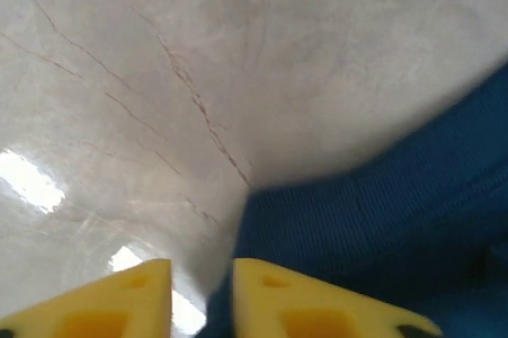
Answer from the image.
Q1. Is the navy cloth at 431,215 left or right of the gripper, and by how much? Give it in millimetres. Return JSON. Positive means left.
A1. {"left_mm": -53}

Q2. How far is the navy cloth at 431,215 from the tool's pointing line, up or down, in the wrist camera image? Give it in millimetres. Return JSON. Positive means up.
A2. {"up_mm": 7}

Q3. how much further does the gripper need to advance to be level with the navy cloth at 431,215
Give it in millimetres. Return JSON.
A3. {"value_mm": 12}

